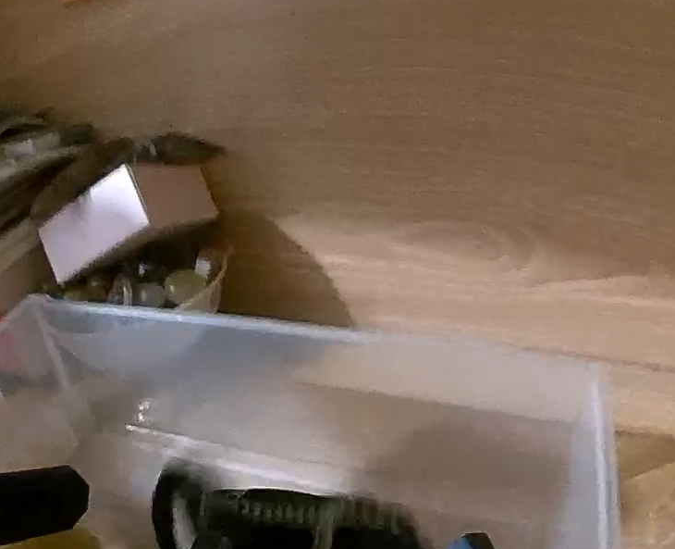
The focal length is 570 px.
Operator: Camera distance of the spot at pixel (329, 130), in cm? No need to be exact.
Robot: 29 centimeters
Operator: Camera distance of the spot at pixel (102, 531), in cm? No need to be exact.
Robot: 22 centimeters
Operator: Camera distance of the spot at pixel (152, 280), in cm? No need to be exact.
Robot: 28 centimeters
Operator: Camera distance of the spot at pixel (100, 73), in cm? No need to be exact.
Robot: 31 centimeters
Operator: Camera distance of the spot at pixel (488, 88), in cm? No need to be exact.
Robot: 26 centimeters
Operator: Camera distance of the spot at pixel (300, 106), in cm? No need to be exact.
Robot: 29 centimeters
